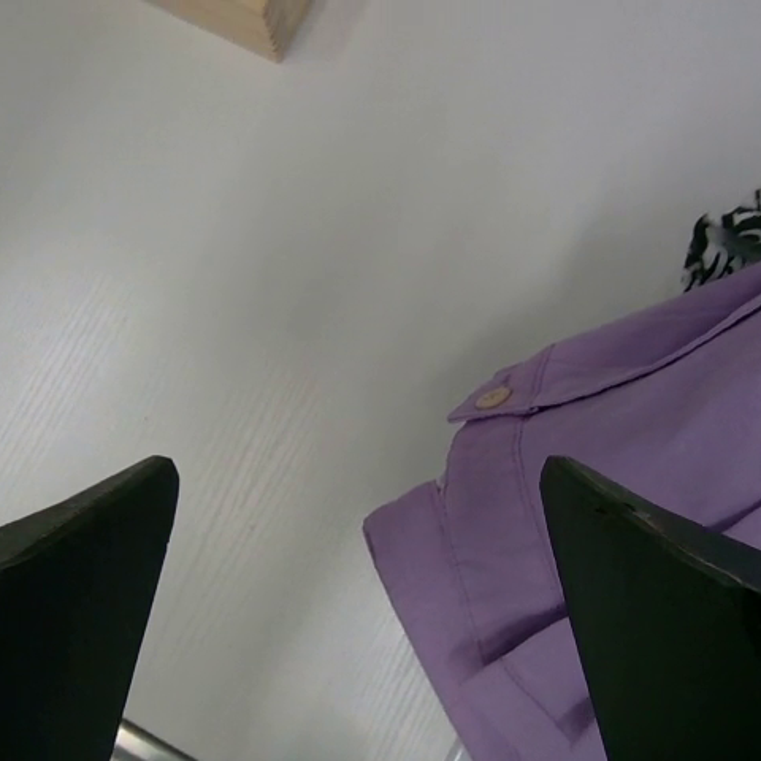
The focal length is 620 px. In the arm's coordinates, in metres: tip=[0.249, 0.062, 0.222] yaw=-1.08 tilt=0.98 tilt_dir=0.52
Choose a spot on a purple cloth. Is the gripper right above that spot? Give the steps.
Purple cloth: pixel (726, 400)
Going straight down, the gripper lands at: (373, 461)
Error right in the image ≈ 0.112 m
Error up in the image ≈ 0.021 m
Image right, in the arm's axes = (cos(yaw), sin(yaw)) = (cos(-1.08), sin(-1.08)) = (0.471, -0.882)
Image up, in the arm's axes = (-sin(yaw), cos(yaw)) = (0.882, 0.471)
Move = error right · image right + error up · image up = 0.112 · (0.471, -0.882) + 0.021 · (0.882, 0.471) = (0.071, -0.089) m
Goal = tip + move = (0.249, 0.062) + (0.071, -0.089) = (0.320, -0.027) m
Distance to move = √(0.071² + (-0.089)²) = 0.114 m
Lined up (within 0.02 m)? 0.114 ≥ 0.02, so no
